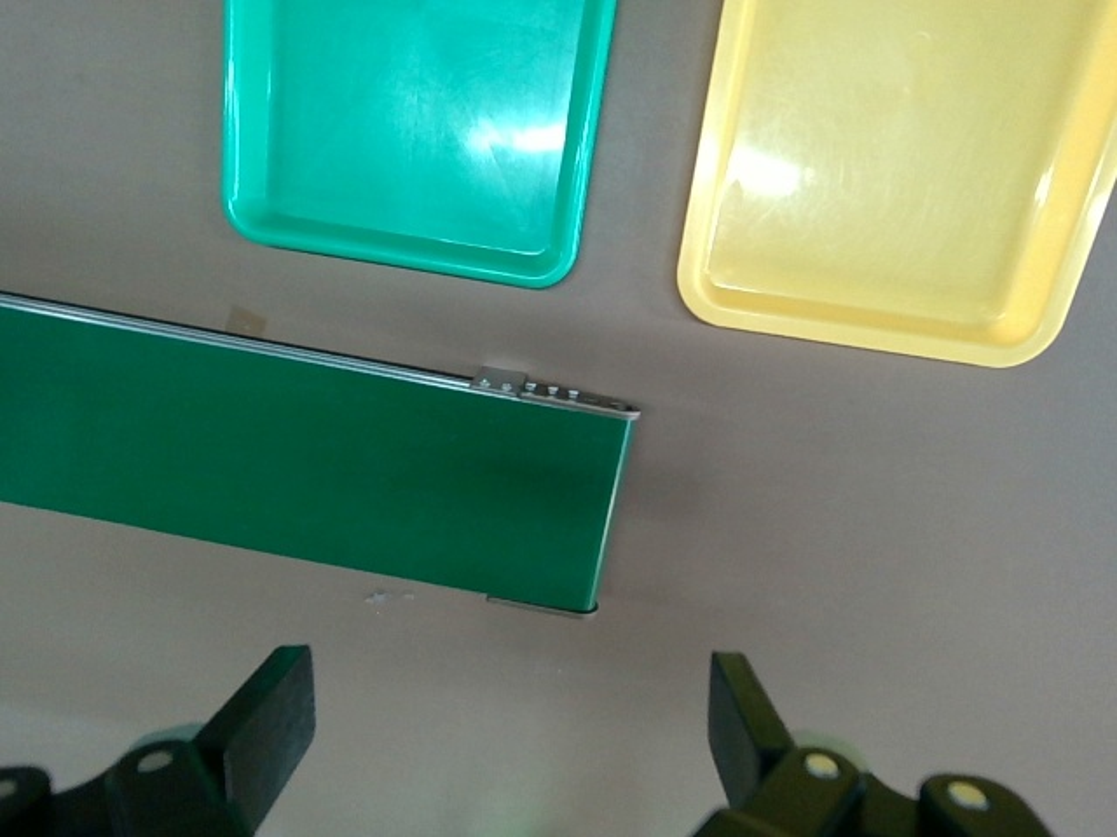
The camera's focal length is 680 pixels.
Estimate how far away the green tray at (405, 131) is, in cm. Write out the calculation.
Physical span ≈ 25.3 cm
Edges: (226, 139), (592, 144)
Span in the image = √((592 - 226)² + (144 - 139)²) = 366 px
Distance = focal length · physical span / span in the image = 680 · 25.3 / 366 = 47.0 cm
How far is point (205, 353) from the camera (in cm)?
45.5
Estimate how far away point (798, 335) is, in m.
0.474
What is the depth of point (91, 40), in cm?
47.1
